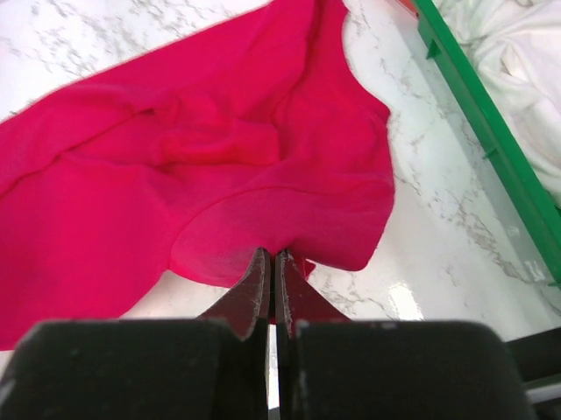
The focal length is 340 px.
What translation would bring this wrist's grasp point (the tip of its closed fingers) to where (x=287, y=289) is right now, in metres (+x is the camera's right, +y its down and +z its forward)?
(0.004, 0.002, -0.050)

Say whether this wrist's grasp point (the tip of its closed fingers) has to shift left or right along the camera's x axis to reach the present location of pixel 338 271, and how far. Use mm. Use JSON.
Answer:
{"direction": "right", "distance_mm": 62}

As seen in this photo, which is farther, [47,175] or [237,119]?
[47,175]

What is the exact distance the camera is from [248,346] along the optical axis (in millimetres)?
43

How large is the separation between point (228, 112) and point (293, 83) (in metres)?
0.08

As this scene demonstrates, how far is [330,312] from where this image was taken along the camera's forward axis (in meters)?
0.08

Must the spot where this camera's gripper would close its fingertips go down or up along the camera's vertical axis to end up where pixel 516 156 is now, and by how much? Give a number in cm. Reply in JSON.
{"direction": "up", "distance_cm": 6.4}

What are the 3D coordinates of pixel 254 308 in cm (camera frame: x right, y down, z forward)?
(-0.6, 2.4, 8.5)

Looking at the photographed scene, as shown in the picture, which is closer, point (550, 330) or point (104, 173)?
point (550, 330)

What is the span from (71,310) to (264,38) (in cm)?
39.3

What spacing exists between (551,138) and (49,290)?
0.54 m

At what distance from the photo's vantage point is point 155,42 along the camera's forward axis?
0.47 metres

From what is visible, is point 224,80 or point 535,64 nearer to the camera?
point 535,64

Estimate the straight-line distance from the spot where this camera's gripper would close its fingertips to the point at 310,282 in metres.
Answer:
0.20

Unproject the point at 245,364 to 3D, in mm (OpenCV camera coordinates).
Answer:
(-5, 22, 48)

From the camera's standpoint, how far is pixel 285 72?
391 millimetres

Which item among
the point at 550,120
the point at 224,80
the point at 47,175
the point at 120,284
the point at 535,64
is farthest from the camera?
the point at 47,175

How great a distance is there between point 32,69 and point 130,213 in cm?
31.5

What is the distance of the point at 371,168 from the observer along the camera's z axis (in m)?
0.34

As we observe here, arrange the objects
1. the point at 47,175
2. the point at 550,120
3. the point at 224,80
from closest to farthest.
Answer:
the point at 550,120 → the point at 224,80 → the point at 47,175

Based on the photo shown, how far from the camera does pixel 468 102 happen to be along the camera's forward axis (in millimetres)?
325

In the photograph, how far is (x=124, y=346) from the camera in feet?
0.11

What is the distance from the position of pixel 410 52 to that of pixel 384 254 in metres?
0.23

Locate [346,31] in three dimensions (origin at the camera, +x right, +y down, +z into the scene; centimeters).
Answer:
(8.0, -21.3, 40.3)

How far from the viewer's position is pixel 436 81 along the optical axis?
363 mm

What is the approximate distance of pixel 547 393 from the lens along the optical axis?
27.1cm

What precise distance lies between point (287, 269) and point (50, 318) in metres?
0.40
